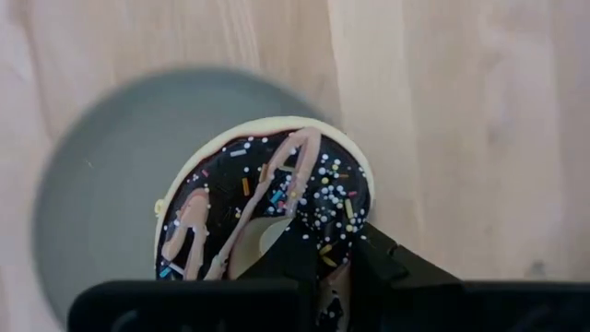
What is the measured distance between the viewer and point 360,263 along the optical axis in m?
0.073

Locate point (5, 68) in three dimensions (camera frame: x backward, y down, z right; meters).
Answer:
(-0.188, -0.063, -0.185)

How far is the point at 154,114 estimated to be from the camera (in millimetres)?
183

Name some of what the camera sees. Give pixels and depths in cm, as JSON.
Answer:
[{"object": "sprinkled dark brown donut", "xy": [267, 199], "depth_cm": 8.7}]

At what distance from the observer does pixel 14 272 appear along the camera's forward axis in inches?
7.72

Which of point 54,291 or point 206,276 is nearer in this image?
point 206,276

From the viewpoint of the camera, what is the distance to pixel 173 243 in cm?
8.9

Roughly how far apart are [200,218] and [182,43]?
0.143 meters

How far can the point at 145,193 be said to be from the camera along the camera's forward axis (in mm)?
189

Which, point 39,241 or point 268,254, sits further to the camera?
point 39,241

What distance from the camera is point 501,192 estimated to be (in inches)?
7.57

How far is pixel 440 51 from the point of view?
18.7 centimetres

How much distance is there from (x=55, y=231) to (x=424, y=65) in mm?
263

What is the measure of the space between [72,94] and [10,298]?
0.466 ft

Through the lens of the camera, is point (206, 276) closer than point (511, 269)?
Yes

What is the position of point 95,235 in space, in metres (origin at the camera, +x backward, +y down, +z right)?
(-0.192, 0.045, -0.131)

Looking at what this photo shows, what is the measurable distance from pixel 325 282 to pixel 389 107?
138 mm

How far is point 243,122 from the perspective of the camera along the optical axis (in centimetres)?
18.7
